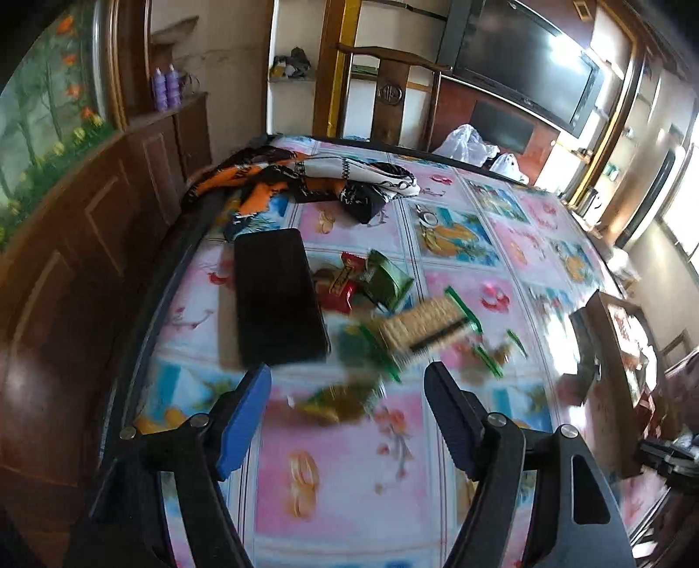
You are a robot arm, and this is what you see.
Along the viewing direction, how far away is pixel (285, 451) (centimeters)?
17.0 cm.
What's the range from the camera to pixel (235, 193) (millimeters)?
341 mm.
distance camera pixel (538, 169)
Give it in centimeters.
154.6 cm.
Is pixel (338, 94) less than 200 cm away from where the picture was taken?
Yes.
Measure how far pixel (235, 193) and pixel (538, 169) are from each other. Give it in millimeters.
2202 mm.
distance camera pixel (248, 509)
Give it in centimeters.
13.6 cm.
